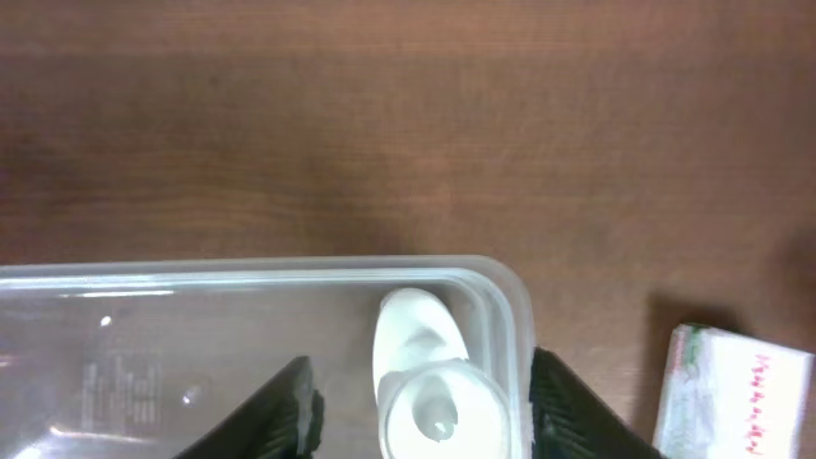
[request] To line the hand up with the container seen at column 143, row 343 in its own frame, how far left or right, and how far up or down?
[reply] 14.8 cm to the left, then 8.5 cm down
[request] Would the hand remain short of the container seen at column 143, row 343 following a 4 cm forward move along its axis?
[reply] yes
